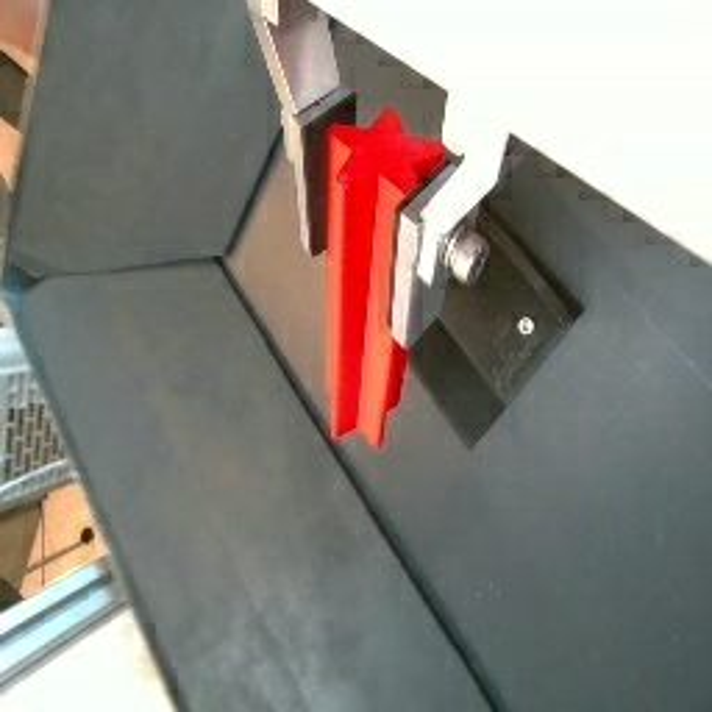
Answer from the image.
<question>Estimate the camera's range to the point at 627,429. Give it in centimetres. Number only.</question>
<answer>30.1</answer>
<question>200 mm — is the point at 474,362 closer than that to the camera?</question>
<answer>No</answer>
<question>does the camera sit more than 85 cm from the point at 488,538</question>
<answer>No</answer>
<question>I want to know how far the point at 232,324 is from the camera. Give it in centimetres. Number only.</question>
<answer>47.3</answer>
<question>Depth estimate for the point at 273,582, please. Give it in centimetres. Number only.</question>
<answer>39.3</answer>
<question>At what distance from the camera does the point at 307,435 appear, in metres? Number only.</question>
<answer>0.435</answer>
